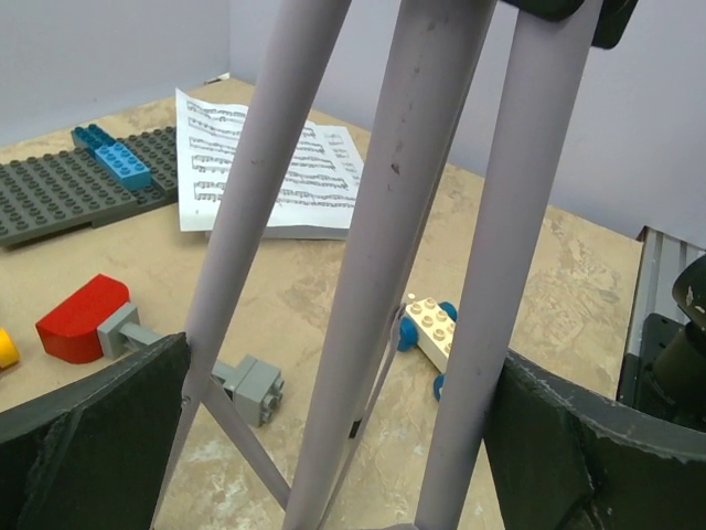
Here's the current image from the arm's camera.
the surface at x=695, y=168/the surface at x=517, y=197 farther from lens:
The surface at x=695, y=168.
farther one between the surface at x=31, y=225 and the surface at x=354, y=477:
The surface at x=31, y=225.
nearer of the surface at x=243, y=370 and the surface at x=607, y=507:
The surface at x=607, y=507.
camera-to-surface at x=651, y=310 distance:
504 mm.
